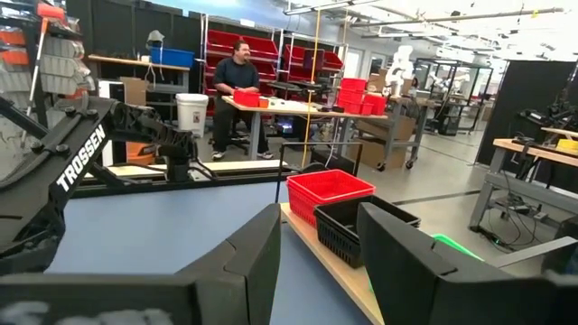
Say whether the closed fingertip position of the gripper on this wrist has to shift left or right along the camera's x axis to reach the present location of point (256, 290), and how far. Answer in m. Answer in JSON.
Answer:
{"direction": "left", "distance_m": 0.018}

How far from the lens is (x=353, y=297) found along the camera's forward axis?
1.285ft

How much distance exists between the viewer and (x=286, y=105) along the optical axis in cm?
281.6

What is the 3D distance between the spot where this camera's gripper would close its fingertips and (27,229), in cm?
26.1

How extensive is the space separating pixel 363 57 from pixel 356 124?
5.804ft

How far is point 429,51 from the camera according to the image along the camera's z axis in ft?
15.720

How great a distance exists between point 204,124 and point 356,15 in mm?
3171

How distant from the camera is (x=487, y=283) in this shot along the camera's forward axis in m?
0.046

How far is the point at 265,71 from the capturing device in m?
4.245

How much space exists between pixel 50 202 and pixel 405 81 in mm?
3661

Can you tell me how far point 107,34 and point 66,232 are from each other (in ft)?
12.821

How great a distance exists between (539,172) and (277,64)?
333.1 centimetres

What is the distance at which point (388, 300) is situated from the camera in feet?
0.262

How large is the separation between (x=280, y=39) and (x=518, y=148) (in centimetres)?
344.8

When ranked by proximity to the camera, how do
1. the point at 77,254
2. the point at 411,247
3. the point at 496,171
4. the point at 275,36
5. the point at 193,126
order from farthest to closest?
the point at 275,36, the point at 193,126, the point at 496,171, the point at 77,254, the point at 411,247

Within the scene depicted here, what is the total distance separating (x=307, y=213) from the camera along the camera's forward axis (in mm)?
537

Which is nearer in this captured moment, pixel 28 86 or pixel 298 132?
pixel 28 86

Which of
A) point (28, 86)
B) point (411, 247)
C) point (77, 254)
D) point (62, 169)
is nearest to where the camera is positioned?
point (411, 247)

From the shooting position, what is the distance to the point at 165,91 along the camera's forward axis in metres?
3.598

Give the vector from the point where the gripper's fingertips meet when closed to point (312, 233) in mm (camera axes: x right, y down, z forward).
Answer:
(29, 103, 403)

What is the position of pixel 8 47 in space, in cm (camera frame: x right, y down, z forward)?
(-179.3, -74.4, 184.8)

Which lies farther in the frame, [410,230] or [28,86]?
[28,86]

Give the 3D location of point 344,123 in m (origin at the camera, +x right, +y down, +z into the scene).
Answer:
(0.607, -0.460, 3.282)

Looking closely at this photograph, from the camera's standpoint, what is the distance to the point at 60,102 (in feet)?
6.941

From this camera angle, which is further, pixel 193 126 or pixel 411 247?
pixel 193 126

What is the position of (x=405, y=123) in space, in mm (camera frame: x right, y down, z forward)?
(1440, -512, 3637)

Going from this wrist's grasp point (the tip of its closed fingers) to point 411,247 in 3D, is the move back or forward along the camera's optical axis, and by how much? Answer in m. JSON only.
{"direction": "back", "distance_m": 0.040}
